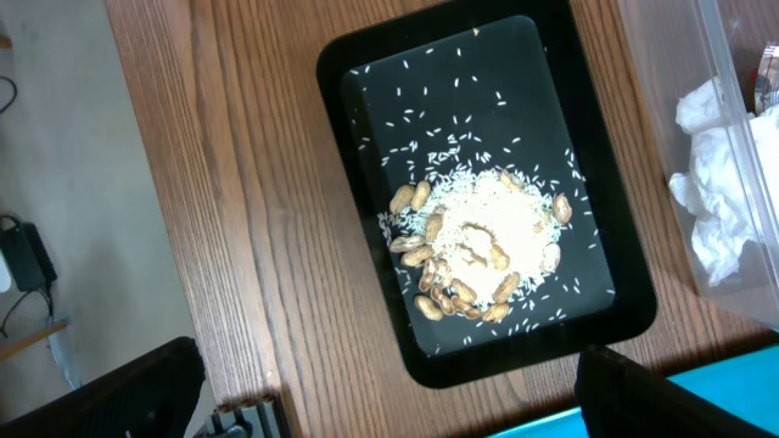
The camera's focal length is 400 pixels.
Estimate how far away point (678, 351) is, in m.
0.317
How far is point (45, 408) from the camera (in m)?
0.061
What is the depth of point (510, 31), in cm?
31.7
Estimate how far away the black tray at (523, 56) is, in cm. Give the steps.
Physical size ≈ 19.4 cm
Opposite edges: (361, 224), (609, 148)
Apparent size = √((609 − 361)² + (224 − 148)²) = 259 px
Depth = focal length × physical size ÷ apparent size = 400 × 19.4 ÷ 259 = 30.0 cm
